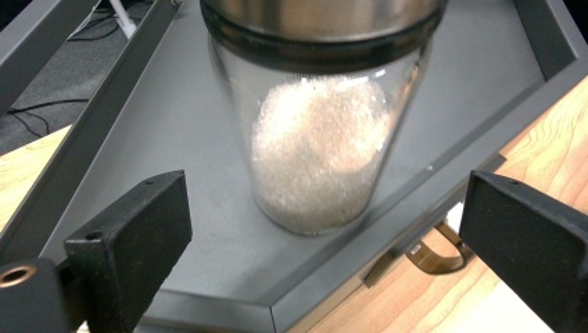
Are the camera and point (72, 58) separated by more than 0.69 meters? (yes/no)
Yes.

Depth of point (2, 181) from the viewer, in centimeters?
30.3 centimeters.

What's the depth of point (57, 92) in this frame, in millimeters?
1375 millimeters.

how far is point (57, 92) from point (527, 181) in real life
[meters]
1.745 meters.

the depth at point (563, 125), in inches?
11.5 inches.

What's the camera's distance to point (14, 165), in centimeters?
31.6 centimeters.

